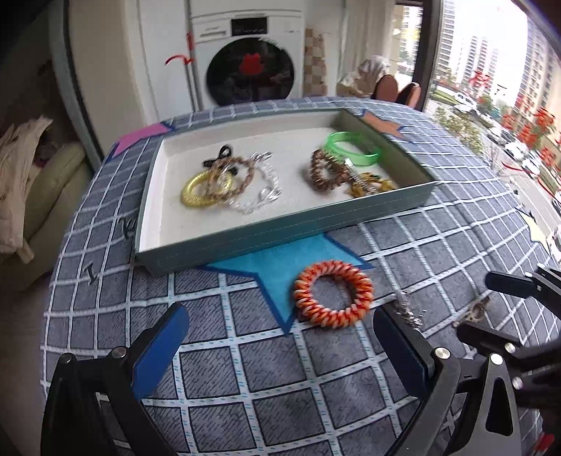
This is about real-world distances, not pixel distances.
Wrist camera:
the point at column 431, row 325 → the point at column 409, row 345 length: 94 millimetres
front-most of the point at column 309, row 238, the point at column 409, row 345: The point at column 409, row 345
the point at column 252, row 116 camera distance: 296 millimetres
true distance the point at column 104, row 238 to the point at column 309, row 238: 223 millimetres
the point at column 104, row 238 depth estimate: 192 millimetres
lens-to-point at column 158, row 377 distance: 65 millimetres
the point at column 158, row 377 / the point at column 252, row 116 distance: 322 millimetres
